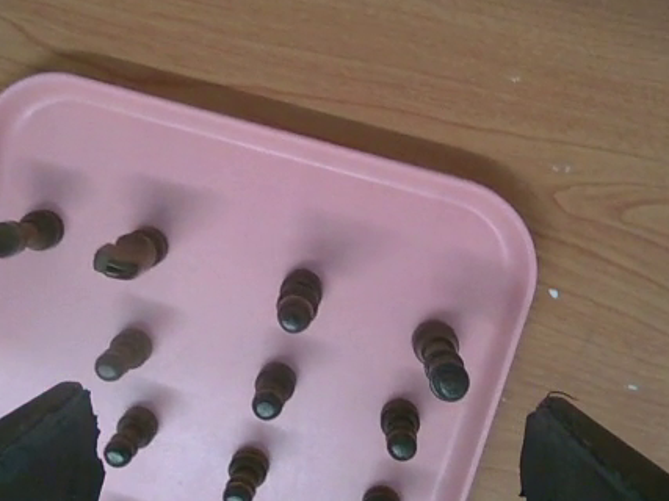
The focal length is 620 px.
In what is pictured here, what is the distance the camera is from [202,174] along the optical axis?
238 millimetres

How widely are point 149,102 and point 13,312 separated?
4.23 inches

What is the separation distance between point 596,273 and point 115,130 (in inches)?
7.67

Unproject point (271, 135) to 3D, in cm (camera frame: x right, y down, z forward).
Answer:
(-2.3, -4.3, 22.6)

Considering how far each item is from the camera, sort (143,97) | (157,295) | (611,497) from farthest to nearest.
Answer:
(157,295) > (143,97) > (611,497)

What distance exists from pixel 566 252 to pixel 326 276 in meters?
0.09

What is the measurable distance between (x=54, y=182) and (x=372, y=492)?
180 millimetres

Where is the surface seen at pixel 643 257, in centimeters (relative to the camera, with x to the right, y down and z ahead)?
(11.7, 0.2, 23.7)

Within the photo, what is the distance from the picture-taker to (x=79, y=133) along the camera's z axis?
23.8 cm

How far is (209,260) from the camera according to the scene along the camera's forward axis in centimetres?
24.4

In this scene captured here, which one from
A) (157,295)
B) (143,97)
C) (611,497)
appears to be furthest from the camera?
(157,295)

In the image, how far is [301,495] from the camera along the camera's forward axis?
25.9cm

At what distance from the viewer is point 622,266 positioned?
0.24 m

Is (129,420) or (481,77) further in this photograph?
(129,420)

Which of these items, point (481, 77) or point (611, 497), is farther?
point (481, 77)

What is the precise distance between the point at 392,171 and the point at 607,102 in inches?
3.28

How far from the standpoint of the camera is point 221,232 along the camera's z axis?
24.2 centimetres

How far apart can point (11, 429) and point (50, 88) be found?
192 mm

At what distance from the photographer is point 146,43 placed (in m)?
0.23

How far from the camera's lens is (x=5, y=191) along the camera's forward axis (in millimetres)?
243

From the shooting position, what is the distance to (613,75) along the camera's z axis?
0.740 ft

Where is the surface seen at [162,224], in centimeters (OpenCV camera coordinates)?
(-6.9, -1.0, 24.3)
